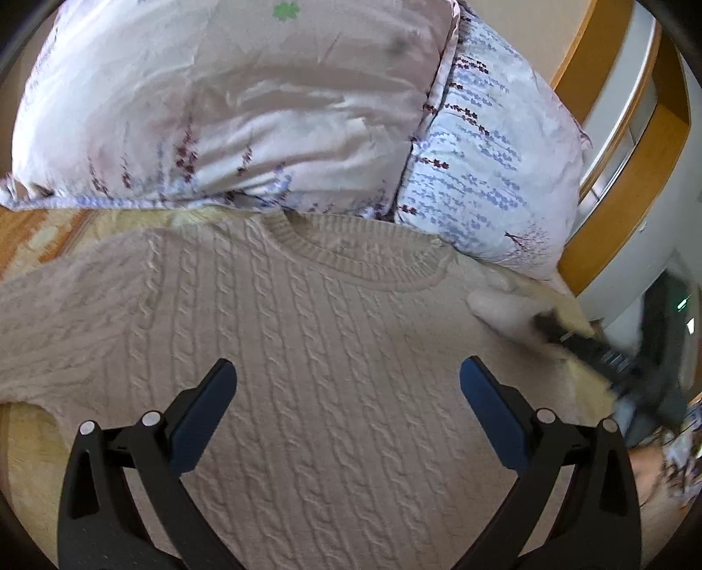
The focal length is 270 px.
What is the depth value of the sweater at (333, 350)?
7.3 in
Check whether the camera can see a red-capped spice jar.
nope
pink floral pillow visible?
yep
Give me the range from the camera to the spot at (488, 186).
11.7 in
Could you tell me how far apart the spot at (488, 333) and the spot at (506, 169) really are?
8.4 in
